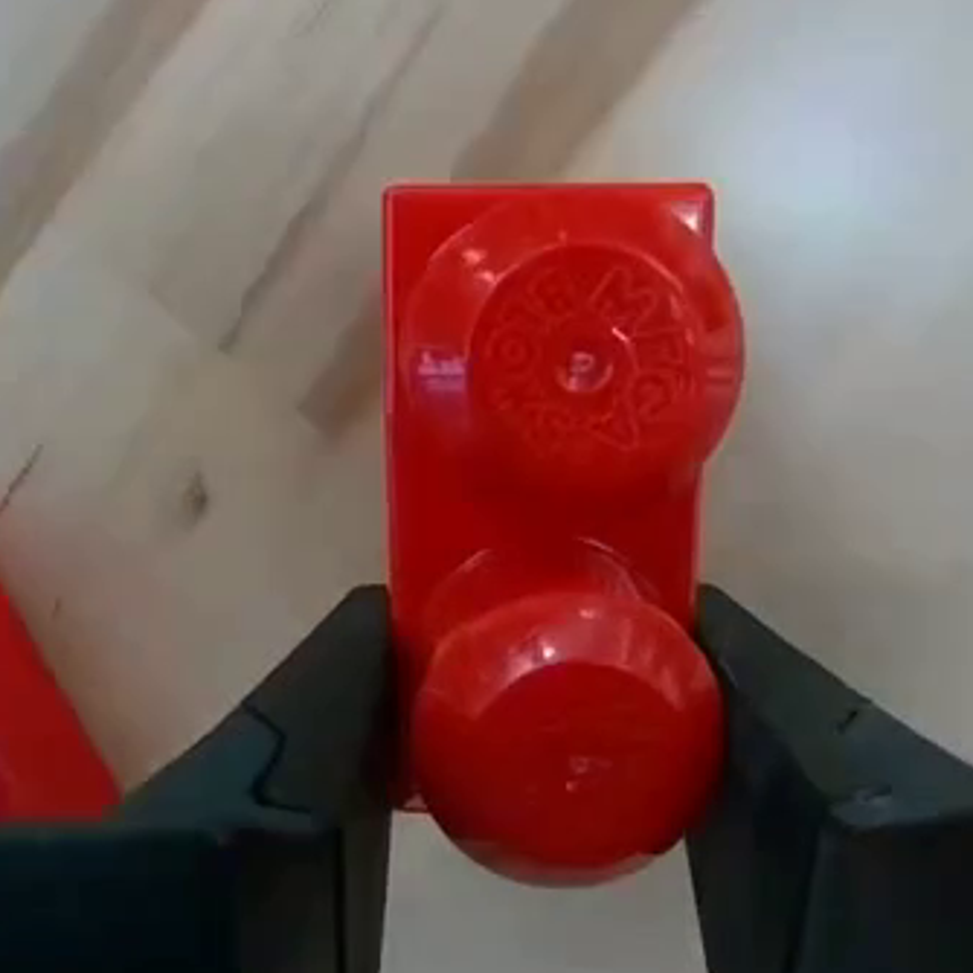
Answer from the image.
narrower than 70 mm, the red two-stud block near <564, 326>? Answer yes or no.
Yes
Estimate the actual length of the red two-stud block near <564, 326>.
58 mm
